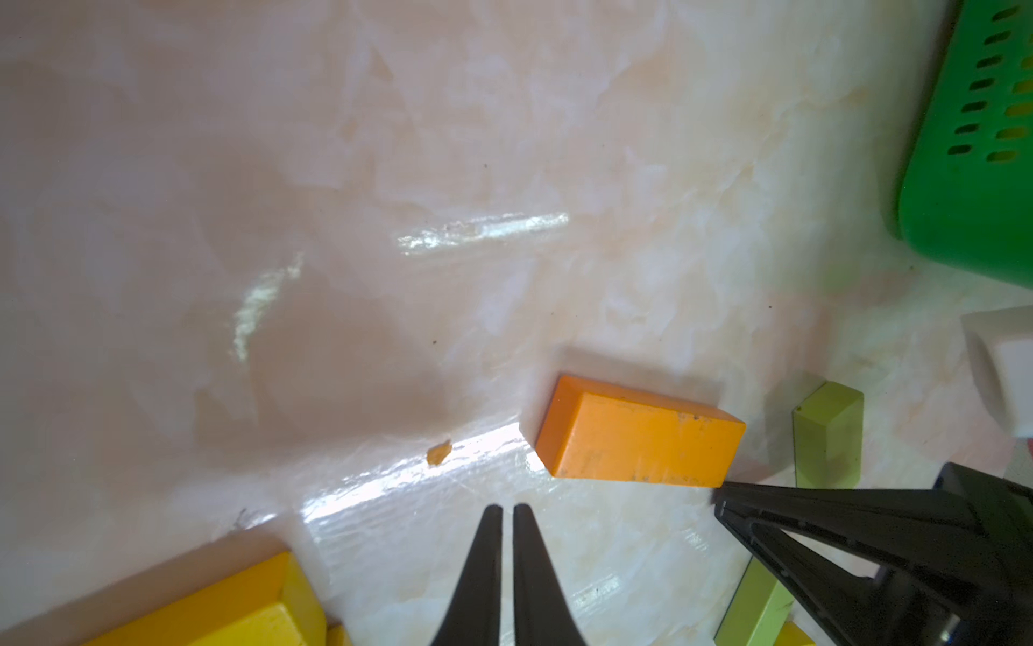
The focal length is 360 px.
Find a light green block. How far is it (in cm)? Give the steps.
Pixel: (830, 413)
Opposite edges: (793, 434), (861, 436)
Size in pixels = √((861 - 793)² + (436 - 434)²) = 68 px
Actual size ≈ 3.3 cm
Distance from the camera = focal length × actual size / size in pixels = 360 × 3.3 / 68 = 17.5 cm
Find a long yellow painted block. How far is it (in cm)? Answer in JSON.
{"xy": [260, 606], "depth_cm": 8.7}
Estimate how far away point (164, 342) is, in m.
0.079
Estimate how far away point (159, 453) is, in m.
0.084
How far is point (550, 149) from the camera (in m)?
0.101
